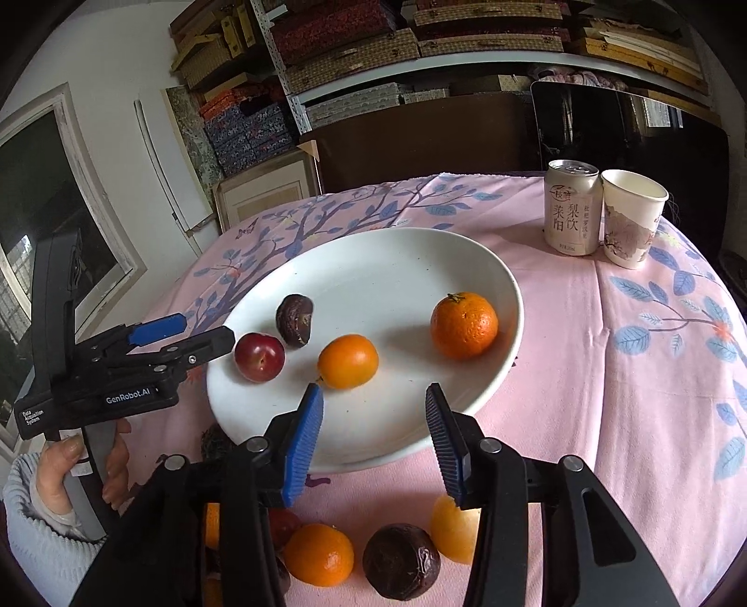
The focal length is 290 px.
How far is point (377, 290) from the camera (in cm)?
27.5
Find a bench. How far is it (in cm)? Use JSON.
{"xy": [583, 373], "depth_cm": 15.6}
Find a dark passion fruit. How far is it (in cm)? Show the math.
Position in the image: (293, 320)
Opposite edges: (290, 347), (296, 293)
Size in the image = sqrt((296 - 290)^2 + (347 - 293)^2) = 54 px
Real size: about 4.5 cm
Distance = focal length * real size / size in the image = 290 * 4.5 / 54 = 24.2 cm
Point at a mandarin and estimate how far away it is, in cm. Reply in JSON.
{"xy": [463, 324], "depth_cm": 16.9}
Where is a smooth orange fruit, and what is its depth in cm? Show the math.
Position in the image: (348, 362)
Opposite edges: (318, 372), (377, 352)
Size in the image = sqrt((377 - 318)^2 + (372 - 352)^2) = 62 px
Real size: about 4.1 cm
Distance = focal length * real size / size in the image = 290 * 4.1 / 62 = 19.2 cm
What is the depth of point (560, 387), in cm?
15.7
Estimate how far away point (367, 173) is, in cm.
105.7
